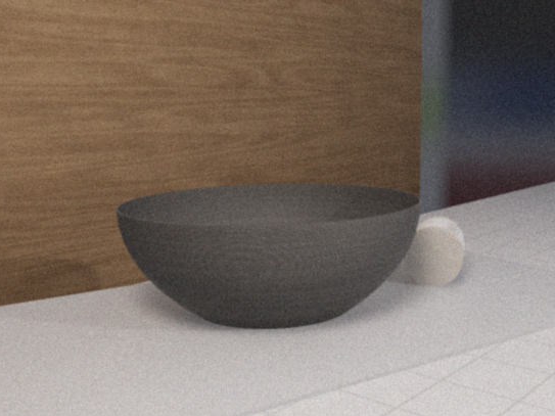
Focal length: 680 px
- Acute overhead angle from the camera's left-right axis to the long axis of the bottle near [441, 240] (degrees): 73°
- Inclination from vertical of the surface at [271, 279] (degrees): 27°
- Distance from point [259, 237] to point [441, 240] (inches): 8.6 inches
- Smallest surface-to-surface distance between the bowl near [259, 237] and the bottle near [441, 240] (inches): 0.8 inches
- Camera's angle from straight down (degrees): 82°
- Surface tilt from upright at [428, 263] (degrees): 0°
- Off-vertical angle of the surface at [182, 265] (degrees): 22°
